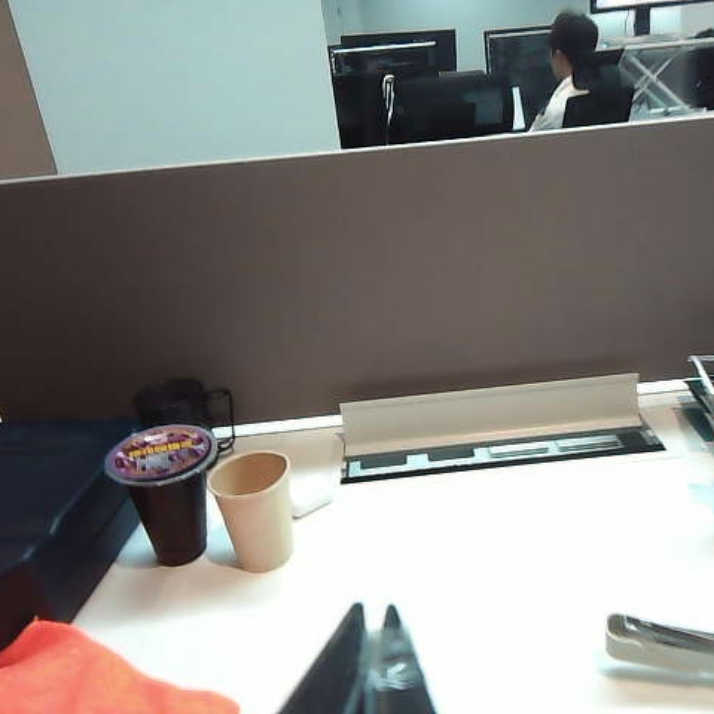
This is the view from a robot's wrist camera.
Question: Measure longest side of the paper cup at (253, 509). I need it in inches. Number only.
Answer: 4.3

Question: Is the paper cup at (253, 509) more than 3.2 inches in width?
Answer: no

Question: Straight-line distance, the lidded dark cup at (167, 491) to the paper cup at (253, 509), in inches? Number only.
Answer: 3.0

Question: What's the depth to the lidded dark cup at (167, 491), in inches? Number only.
Answer: 23.3

